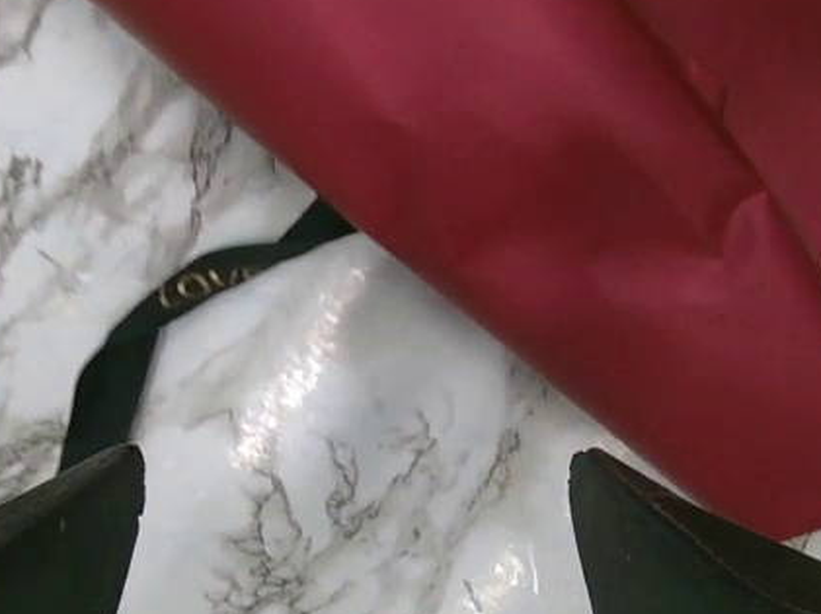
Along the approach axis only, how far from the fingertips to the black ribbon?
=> 81 mm.
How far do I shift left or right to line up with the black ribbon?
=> 88 mm left.
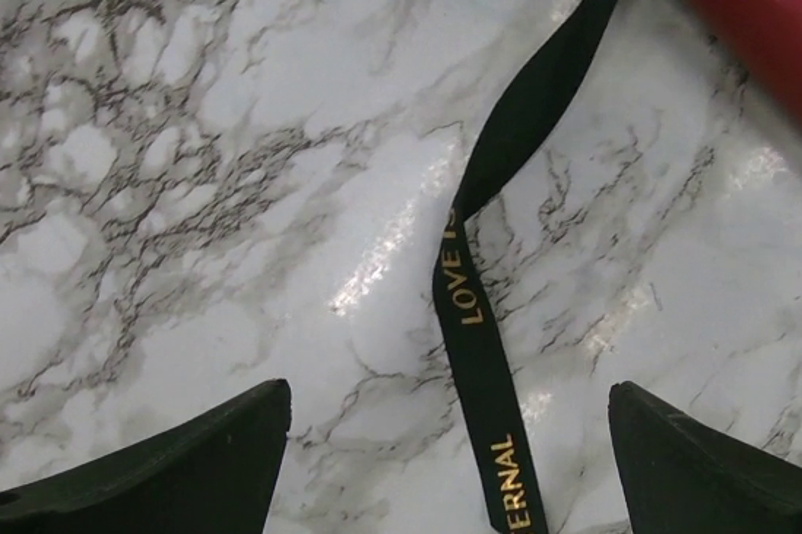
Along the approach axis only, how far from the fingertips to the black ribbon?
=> 117 mm.
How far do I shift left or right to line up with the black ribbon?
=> 31 mm right.
